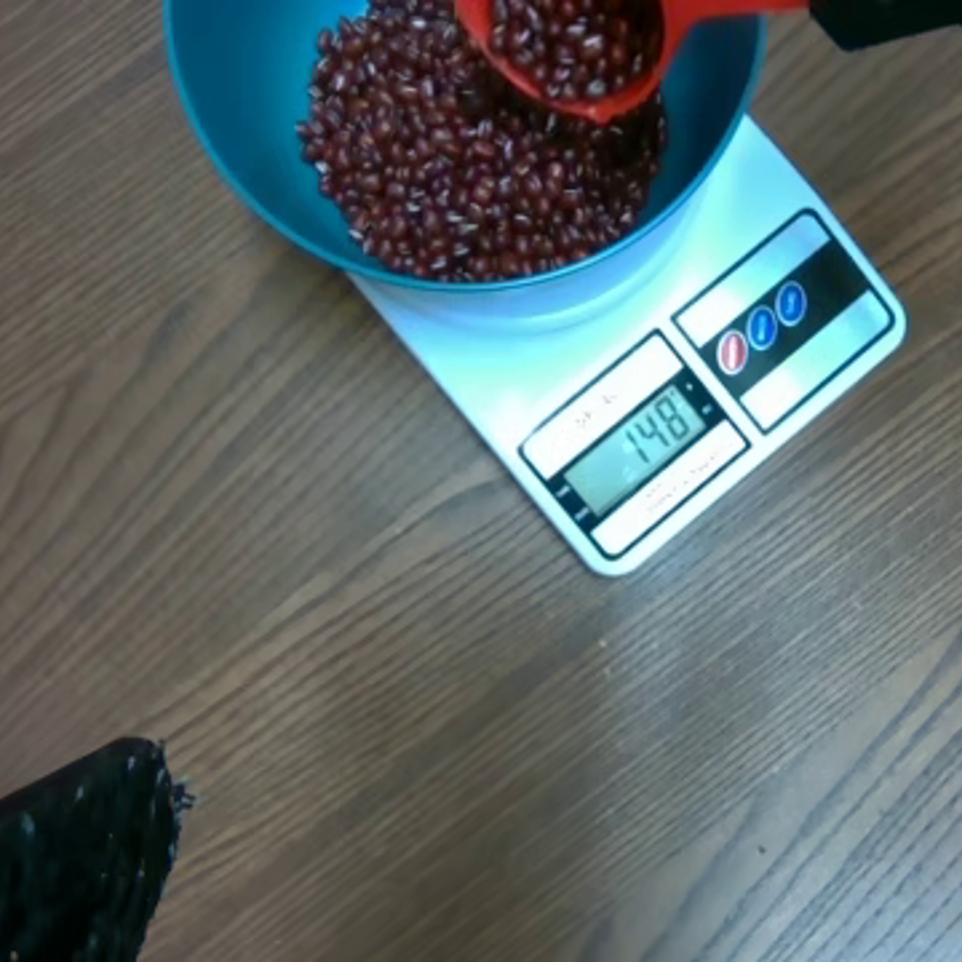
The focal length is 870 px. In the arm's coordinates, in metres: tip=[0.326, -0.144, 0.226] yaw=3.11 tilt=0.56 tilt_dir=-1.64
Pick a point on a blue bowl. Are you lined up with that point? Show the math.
Blue bowl: at (236, 134)
Spot straight below the gripper: (581, 639)
Gap right in the picture: about -0.102 m
Gap up in the picture: about 0.150 m
Picture right, in the arm's axes = (cos(yaw), sin(yaw)) = (cos(3.11), sin(3.11)) = (-1.000, 0.032)
Picture up, in the arm's axes = (-sin(yaw), cos(yaw)) = (-0.032, -1.000)
Move = gap right * picture right + gap up * picture up = -0.102 * (-1.000, 0.032) + 0.150 * (-0.032, -1.000) = (0.097, -0.153) m
Target = tip + move = (0.326, -0.144) + (0.097, -0.153) = (0.423, -0.297) m
Distance to move = sqrt(0.097^2 + (-0.153)^2) = 0.181 m
Lined up (within 0.02 m)? 0.181 >= 0.02, so no
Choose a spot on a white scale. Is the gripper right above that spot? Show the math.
White scale: at (824, 332)
Spot straight below the gripper: (581, 639)
Gap right in the picture: about 0.088 m
Gap up in the picture: about 0.114 m
Picture right, in the arm's axes = (cos(yaw), sin(yaw)) = (cos(3.11), sin(3.11)) = (-1.000, 0.032)
Picture up, in the arm's axes = (-sin(yaw), cos(yaw)) = (-0.032, -1.000)
Move = gap right * picture right + gap up * picture up = 0.088 * (-1.000, 0.032) + 0.114 * (-0.032, -1.000) = (-0.092, -0.111) m
Target = tip + move = (0.326, -0.144) + (-0.092, -0.111) = (0.234, -0.255) m
Distance to move = sqrt((-0.092)^2 + (-0.111)^2) = 0.144 m
Lined up (within 0.02 m)? 0.144 >= 0.02, so no
